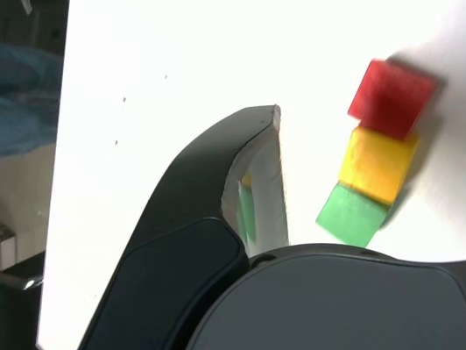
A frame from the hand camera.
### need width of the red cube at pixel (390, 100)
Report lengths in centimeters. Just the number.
4.0

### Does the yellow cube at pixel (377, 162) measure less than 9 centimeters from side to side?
yes

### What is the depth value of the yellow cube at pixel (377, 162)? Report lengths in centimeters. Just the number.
22.2

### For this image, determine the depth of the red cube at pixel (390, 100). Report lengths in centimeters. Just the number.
20.9

